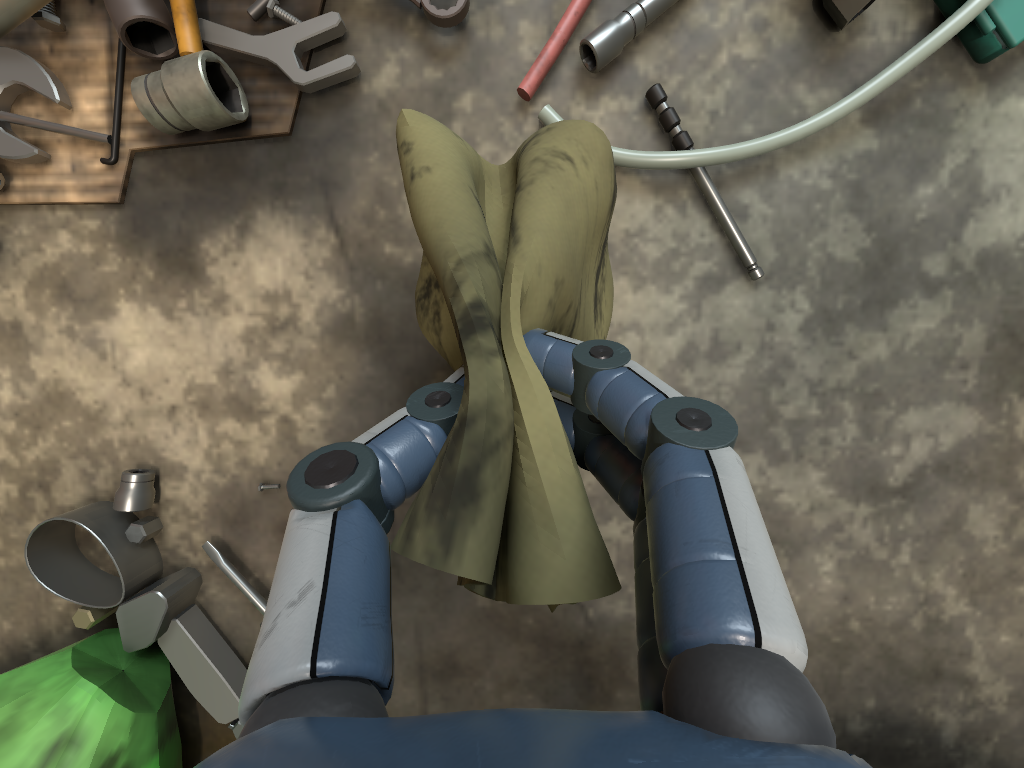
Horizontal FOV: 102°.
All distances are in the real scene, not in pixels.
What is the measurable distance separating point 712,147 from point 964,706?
35.9 centimetres

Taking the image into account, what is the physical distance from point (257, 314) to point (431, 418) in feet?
0.65

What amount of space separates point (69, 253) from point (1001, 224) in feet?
1.71

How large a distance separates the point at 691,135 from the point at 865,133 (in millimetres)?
93

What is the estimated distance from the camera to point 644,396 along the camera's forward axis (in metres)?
0.08

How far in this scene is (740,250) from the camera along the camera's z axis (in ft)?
0.73

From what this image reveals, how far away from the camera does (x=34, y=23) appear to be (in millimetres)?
223

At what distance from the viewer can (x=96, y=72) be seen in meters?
0.23

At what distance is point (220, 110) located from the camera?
203mm

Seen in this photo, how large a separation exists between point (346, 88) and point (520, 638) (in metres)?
0.33

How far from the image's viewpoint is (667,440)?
0.233 feet

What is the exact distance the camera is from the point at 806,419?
9.26 inches

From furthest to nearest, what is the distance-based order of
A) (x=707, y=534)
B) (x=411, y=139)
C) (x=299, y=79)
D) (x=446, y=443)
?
(x=299, y=79) > (x=411, y=139) > (x=446, y=443) > (x=707, y=534)

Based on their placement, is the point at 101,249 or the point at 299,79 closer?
the point at 299,79

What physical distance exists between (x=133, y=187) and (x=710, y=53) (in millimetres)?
326

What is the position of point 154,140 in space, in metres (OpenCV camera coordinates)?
(-0.197, -0.134, 0.227)

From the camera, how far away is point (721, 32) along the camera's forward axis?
0.718ft

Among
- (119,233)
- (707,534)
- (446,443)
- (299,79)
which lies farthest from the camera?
(119,233)

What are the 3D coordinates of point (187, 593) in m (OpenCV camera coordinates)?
(-0.189, 0.122, 0.240)

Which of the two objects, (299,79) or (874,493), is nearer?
(299,79)

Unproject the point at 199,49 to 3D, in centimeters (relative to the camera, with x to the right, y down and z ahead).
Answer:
(-15.9, -17.0, 20.9)

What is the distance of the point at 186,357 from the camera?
0.789 feet

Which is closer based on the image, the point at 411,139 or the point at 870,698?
the point at 411,139
